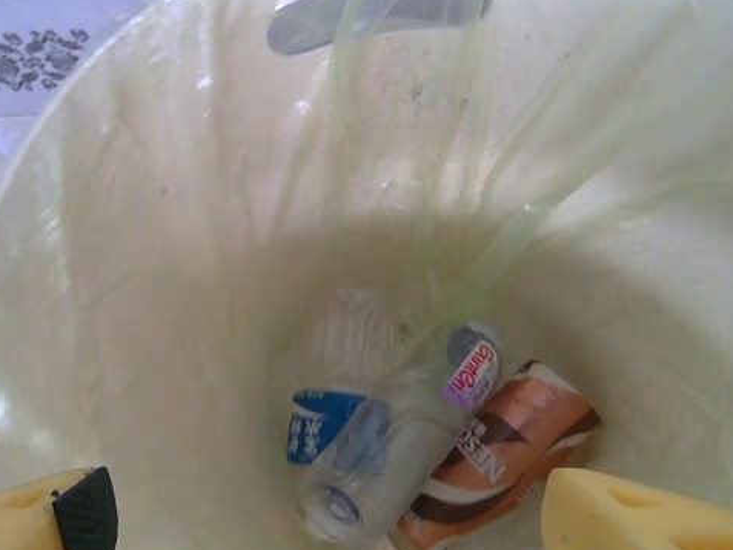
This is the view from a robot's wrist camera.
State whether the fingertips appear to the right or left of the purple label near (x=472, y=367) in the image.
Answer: left
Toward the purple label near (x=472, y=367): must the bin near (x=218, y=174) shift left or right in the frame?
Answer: right
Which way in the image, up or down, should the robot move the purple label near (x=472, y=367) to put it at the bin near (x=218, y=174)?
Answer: up
